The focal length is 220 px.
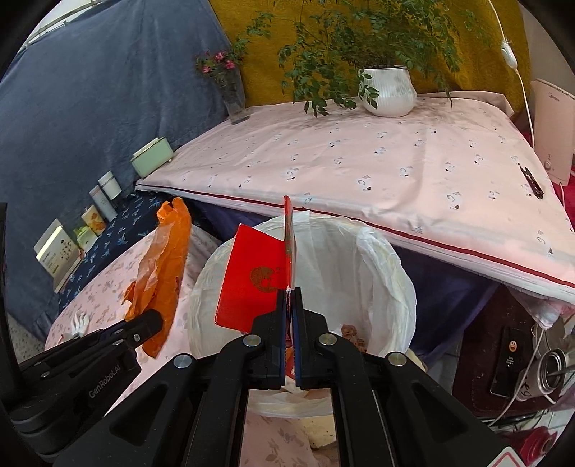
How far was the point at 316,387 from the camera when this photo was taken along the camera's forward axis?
2.63 inches

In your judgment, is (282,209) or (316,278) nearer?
(282,209)

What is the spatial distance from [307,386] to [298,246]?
10.95 inches

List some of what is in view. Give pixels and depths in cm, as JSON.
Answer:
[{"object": "potted plant", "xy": [388, 90], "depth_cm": 41.0}, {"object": "red paper envelope", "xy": [252, 283], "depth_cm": 13.6}, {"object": "green box", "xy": [150, 162], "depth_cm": 78.1}, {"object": "bin", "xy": [381, 265], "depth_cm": 21.7}, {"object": "vase", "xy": [234, 96], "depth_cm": 90.3}]

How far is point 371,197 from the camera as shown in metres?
0.262

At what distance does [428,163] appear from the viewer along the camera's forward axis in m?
0.285

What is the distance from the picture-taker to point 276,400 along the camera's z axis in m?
0.157

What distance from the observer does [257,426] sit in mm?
174

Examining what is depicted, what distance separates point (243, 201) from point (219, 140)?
22.00 inches

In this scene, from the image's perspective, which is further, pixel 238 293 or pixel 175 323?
pixel 175 323

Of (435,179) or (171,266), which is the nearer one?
(171,266)

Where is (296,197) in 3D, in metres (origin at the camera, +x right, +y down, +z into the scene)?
(0.011, -0.062, 0.307)

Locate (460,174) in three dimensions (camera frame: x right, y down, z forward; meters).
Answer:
(0.252, -0.099, 0.245)

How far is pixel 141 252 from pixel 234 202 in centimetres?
25.4

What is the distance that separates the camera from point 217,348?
0.238 m

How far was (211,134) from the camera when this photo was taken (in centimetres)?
95.3

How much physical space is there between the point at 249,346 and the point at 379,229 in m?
0.213

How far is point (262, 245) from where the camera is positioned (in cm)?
15.1
